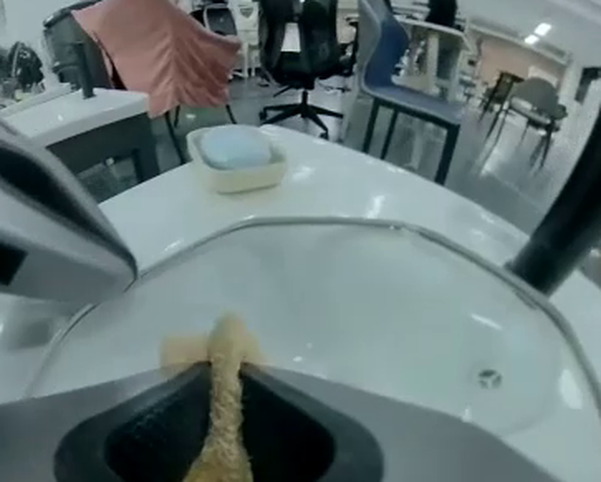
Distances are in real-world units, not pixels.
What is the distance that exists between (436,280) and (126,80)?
4.284 ft

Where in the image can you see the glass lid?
[386, 308]

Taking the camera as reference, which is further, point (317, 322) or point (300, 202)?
point (300, 202)

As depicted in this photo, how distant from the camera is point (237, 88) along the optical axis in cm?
247.8

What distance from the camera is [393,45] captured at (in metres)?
0.892

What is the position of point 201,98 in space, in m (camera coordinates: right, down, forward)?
(-0.460, -0.728, 1.090)

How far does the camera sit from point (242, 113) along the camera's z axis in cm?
184.9

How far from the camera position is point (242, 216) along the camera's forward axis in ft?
0.579

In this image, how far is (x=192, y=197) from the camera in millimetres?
184

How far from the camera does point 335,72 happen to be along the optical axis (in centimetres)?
130.7

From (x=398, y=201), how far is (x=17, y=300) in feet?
0.931

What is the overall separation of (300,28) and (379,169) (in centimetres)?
133.0

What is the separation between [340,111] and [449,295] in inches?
71.43

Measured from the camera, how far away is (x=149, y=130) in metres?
0.491

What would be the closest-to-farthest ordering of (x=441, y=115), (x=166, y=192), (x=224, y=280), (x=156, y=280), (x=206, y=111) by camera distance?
(x=156, y=280) < (x=224, y=280) < (x=166, y=192) < (x=441, y=115) < (x=206, y=111)

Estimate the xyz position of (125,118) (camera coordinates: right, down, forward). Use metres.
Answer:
(-0.364, -0.278, 0.422)

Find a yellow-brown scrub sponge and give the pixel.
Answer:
(217, 441)

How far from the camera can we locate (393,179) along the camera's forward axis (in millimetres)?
233

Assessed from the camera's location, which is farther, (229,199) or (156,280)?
(229,199)
